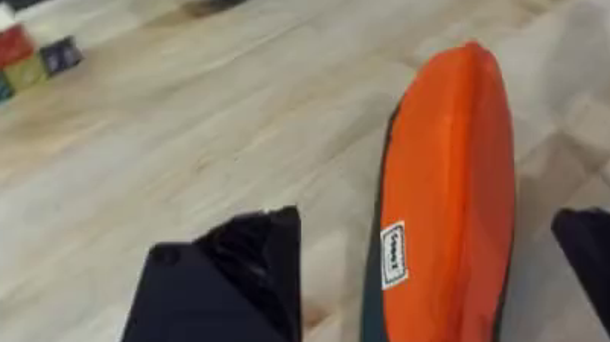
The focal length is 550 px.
Is the surface at (29,209) out past 0.2 m from the camera? Return a boolean.
true
How far is the surface at (298,198) away from the surface at (66,326)?
~0.168 m
Distance from camera: which is greater, the surface at (28,247) or the surface at (12,126)?
the surface at (12,126)
When you look at this photo, can you tell me which of the two, the surface at (66,326) or the surface at (28,96), is positioned farther away from the camera that took it?
the surface at (28,96)
depth from camera for the surface at (298,198)
~0.390 m
Along the viewing direction, how far away is the surface at (78,275)?
~0.347 m
